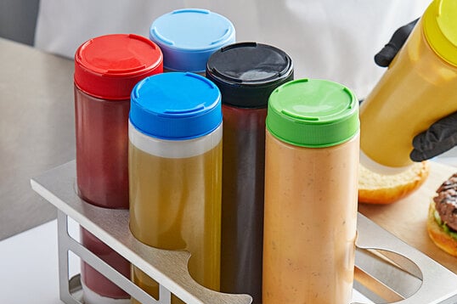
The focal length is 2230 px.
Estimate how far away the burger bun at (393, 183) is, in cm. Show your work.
Opposite edges: (358, 182), (426, 179)
Real size ≈ 6.8 cm
Apparent size = √((426 - 358)² + (182 - 179)²) = 68 px
Depth = focal length · real size / apparent size = 2230 · 6.8 / 68 = 223.0 cm
